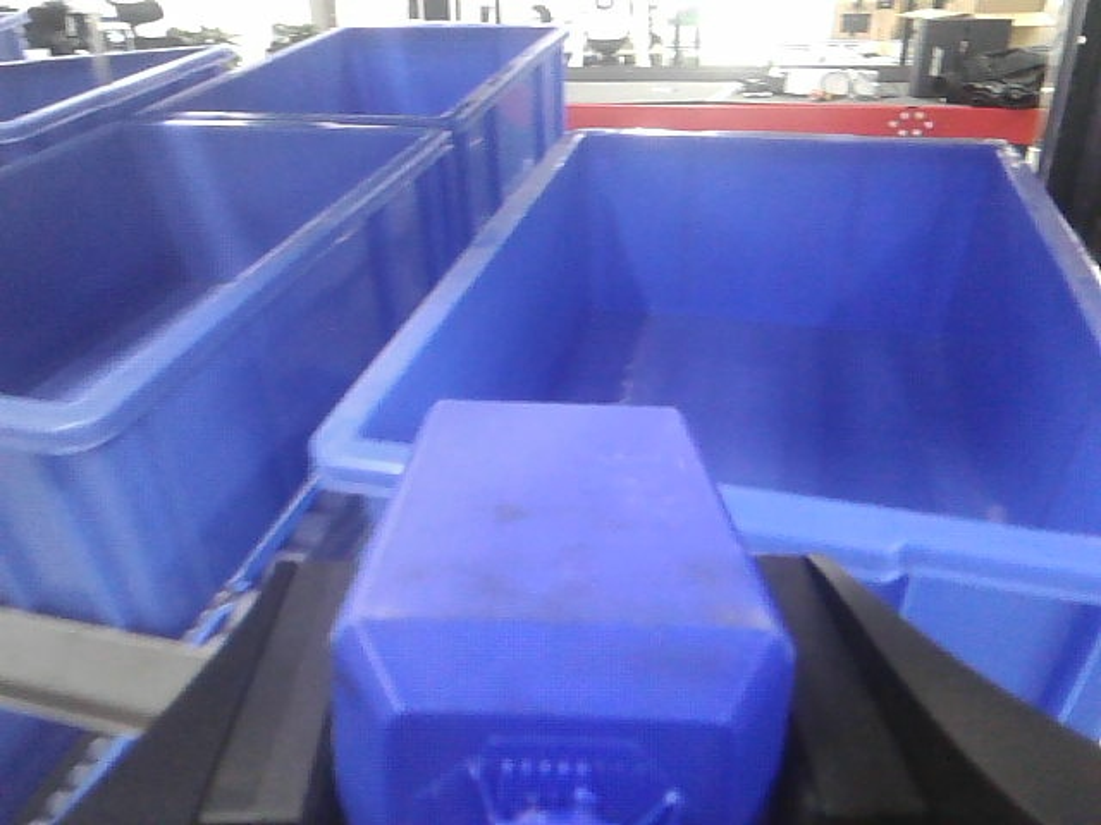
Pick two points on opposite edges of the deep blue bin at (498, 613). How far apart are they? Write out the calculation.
True size ≈ 3.7 cm
Edges: (341, 613), (775, 613)
Size in pixels = 775 - 341 = 434 px
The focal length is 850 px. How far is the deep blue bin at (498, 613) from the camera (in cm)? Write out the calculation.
Distance = focal length * true size / size in pixels = 850 * 3.7 / 434 = 7.2 cm
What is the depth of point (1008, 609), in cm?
31.0
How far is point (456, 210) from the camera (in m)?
0.752
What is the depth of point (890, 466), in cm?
58.7
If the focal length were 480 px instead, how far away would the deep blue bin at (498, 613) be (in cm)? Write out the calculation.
Distance = focal length * true size / size in pixels = 480 * 3.7 / 434 = 4.1 cm
